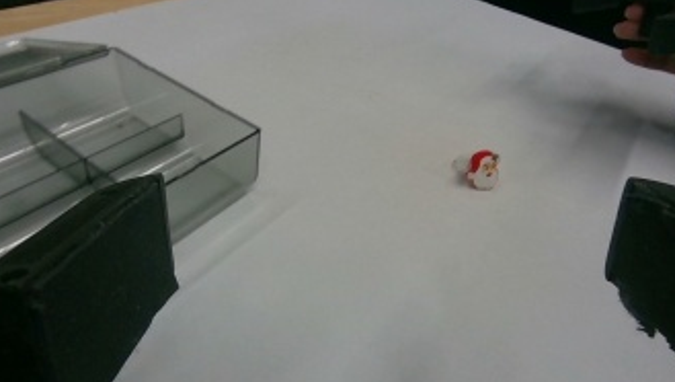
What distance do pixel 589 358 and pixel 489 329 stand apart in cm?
4.9

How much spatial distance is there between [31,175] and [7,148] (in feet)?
0.091

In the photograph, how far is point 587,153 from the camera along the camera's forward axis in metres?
0.346

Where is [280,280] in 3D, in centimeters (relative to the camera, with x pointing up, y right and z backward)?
(-4.3, -2.8, -21.8)

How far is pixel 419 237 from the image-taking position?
0.253 metres

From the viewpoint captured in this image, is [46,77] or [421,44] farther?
[421,44]

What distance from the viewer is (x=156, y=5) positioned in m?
0.434

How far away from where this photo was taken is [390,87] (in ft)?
1.245

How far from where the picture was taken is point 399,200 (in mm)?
273

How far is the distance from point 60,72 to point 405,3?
41.4 centimetres

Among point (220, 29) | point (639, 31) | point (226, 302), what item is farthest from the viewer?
point (220, 29)

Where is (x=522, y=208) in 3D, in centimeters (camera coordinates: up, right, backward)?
(-1.1, 11.9, -28.4)

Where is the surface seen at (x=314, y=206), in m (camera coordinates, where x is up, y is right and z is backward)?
(-0.009, -0.013, -0.260)

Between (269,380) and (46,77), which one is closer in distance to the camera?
(269,380)

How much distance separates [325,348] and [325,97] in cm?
21.0

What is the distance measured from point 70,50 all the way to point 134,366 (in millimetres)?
273

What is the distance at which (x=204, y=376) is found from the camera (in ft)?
0.589

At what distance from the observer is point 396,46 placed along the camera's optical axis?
17.49 inches

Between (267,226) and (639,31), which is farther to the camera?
(639,31)

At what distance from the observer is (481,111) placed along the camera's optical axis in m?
0.369

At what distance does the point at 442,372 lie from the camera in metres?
0.194

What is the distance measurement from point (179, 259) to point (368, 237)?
0.098 metres

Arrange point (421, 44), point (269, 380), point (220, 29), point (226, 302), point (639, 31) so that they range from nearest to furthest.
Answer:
point (269, 380) → point (226, 302) → point (639, 31) → point (220, 29) → point (421, 44)
